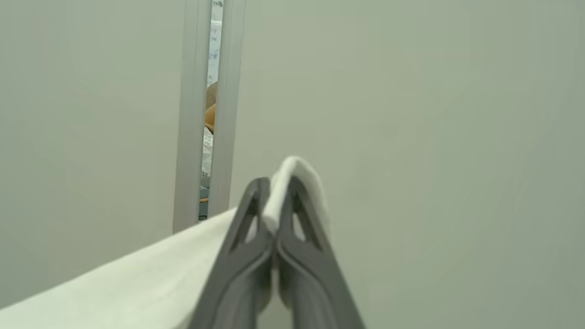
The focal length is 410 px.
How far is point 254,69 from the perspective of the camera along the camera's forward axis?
59.8 centimetres

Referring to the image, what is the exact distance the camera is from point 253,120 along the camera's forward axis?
61.1 cm

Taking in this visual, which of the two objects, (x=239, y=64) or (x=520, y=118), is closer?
(x=239, y=64)

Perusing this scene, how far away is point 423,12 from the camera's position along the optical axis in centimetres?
61.7

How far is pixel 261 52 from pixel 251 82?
0.158 feet

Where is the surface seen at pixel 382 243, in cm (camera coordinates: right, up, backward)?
(13.5, -11.9, -63.9)

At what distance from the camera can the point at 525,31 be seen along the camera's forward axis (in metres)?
0.629

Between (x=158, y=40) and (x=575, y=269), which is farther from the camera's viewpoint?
(x=575, y=269)

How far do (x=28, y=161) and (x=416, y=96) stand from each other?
0.592 m

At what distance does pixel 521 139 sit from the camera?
0.642 metres

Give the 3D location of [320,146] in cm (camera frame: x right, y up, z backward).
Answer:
(4.2, 2.6, -62.1)

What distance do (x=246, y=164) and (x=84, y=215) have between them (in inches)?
10.27

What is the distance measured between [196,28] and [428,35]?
1.123ft

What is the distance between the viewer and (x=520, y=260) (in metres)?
0.657

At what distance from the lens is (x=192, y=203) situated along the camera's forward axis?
605 millimetres

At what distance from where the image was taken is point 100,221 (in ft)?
2.005

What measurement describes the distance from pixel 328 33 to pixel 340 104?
105 millimetres

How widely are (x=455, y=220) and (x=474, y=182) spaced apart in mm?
65

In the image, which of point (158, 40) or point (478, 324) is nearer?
point (158, 40)

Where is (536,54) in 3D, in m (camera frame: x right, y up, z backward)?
(0.363, 0.164, -0.633)

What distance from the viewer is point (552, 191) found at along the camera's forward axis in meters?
0.651
